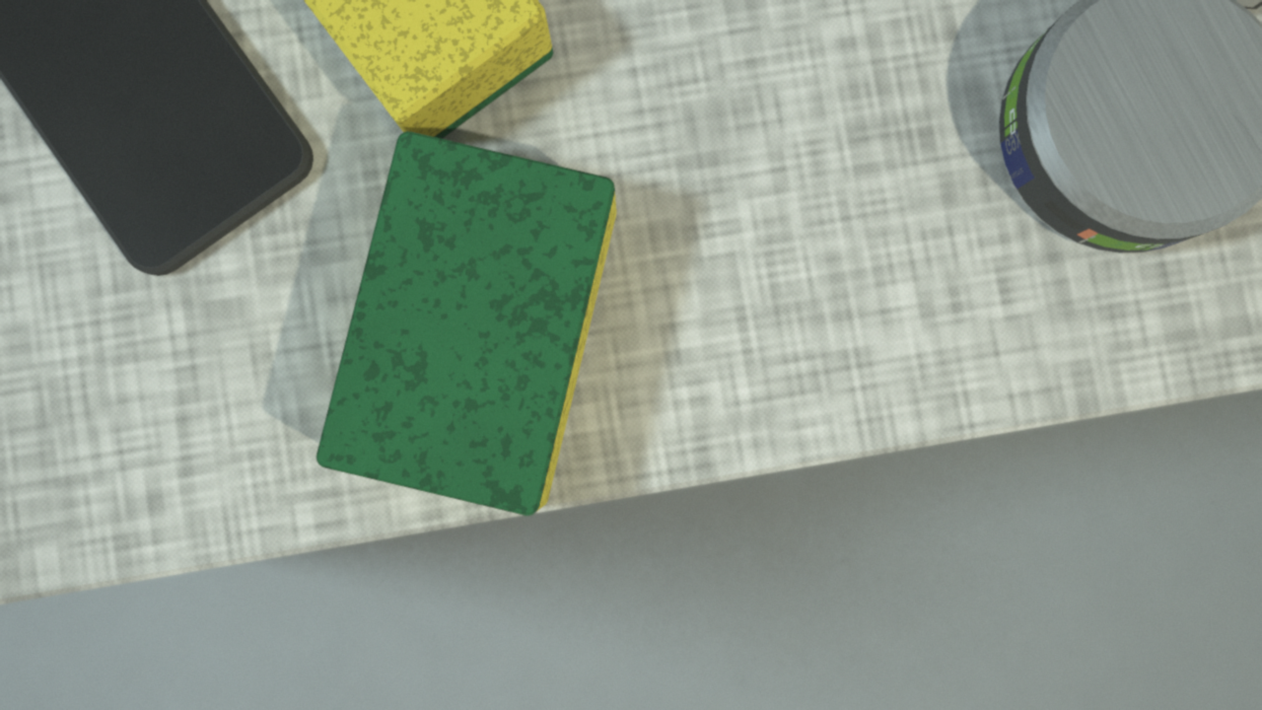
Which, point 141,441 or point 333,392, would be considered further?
point 141,441

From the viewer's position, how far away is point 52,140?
1.183 ft

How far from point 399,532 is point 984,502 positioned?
41.08 inches

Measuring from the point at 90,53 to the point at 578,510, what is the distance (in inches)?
37.71

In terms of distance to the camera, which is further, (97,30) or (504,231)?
(97,30)

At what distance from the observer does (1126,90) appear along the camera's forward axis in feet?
1.10

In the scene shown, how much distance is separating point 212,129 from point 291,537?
0.460 feet

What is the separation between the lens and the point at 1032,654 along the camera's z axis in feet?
4.12

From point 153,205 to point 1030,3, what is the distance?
0.31 m

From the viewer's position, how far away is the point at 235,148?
36.0 cm

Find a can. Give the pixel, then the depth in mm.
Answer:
(1138,121), 333 mm

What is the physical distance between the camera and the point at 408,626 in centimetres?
125.8

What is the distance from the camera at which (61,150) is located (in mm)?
360

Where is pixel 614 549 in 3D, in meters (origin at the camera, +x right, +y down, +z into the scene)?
(-0.019, 0.231, 1.265)

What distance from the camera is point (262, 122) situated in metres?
0.36

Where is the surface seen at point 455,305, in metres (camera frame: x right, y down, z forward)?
(-0.053, -0.015, 0.324)

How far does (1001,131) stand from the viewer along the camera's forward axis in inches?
14.25
